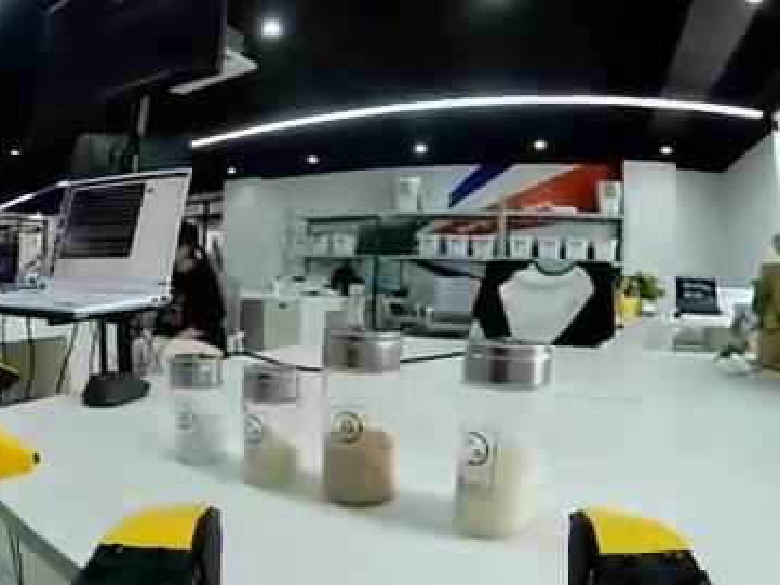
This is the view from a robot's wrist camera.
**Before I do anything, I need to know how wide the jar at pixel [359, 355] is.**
Approximately 4.8 centimetres.

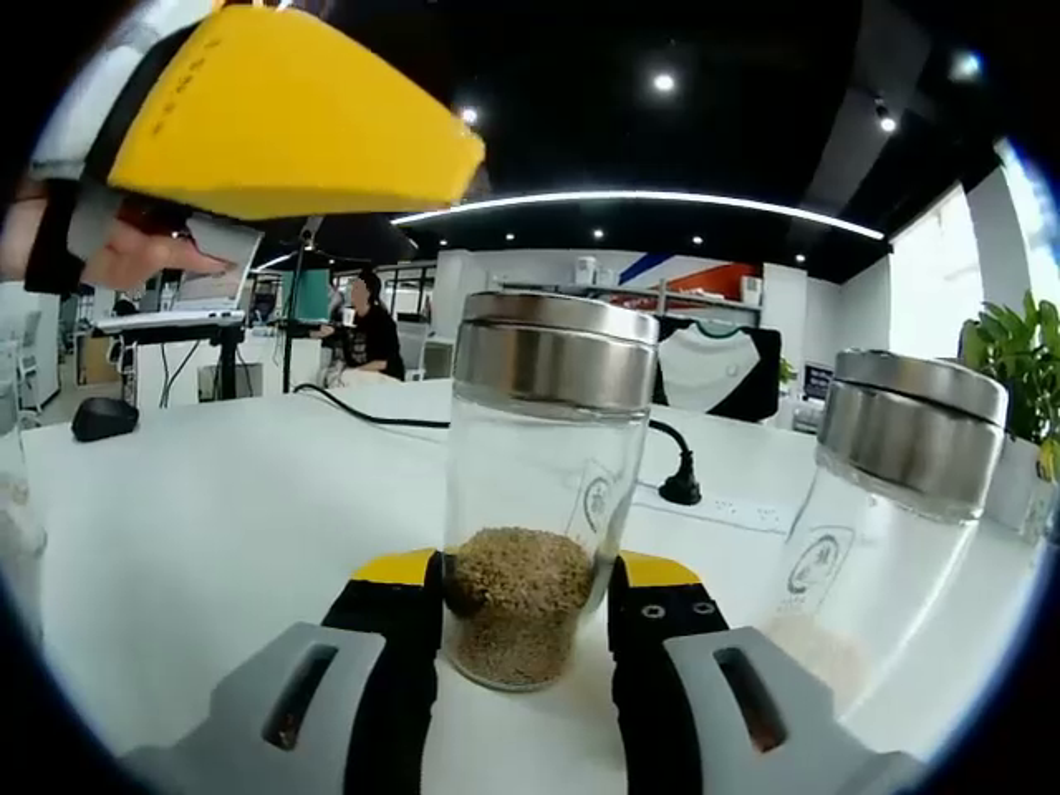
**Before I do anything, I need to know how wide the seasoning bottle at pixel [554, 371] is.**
Approximately 4.8 centimetres.

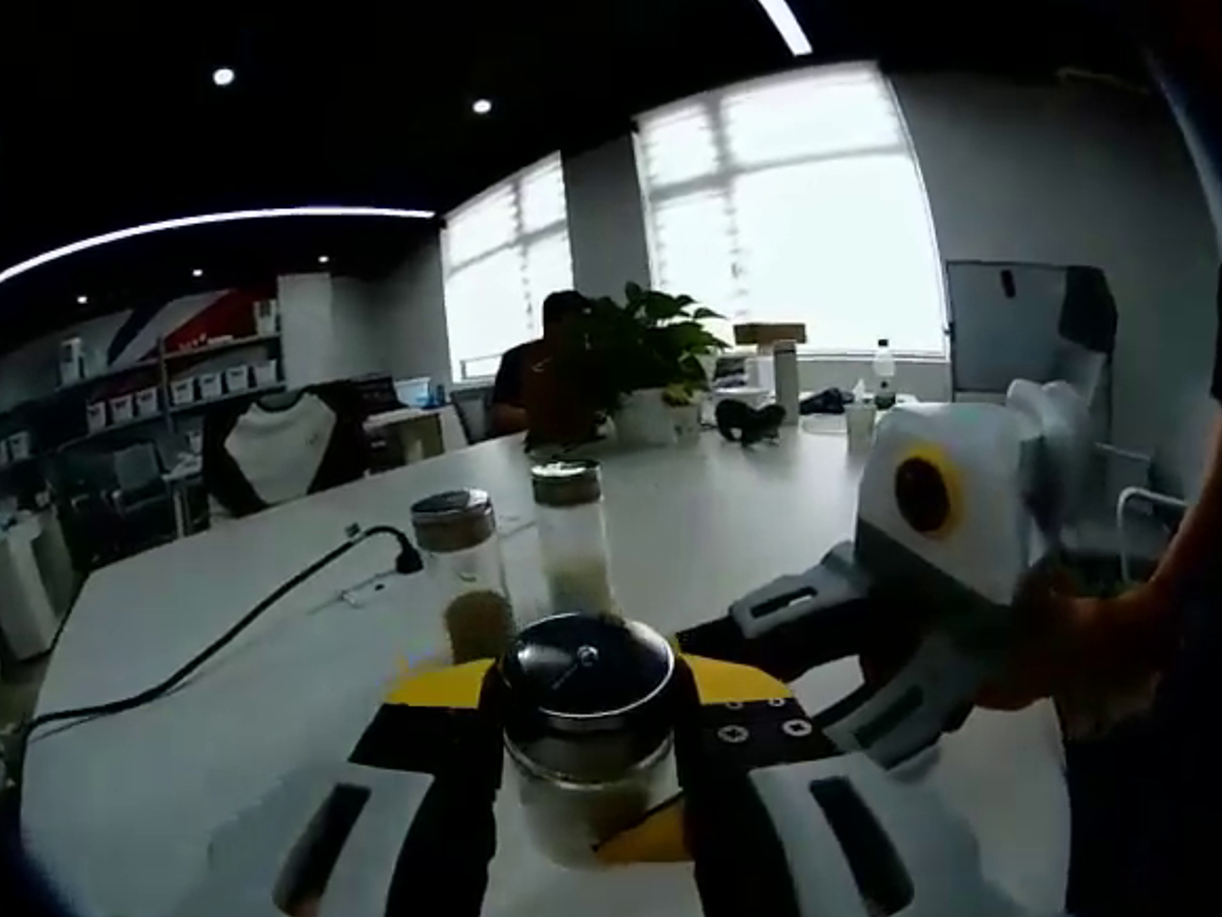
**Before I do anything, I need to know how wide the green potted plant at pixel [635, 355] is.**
Approximately 30.3 centimetres.

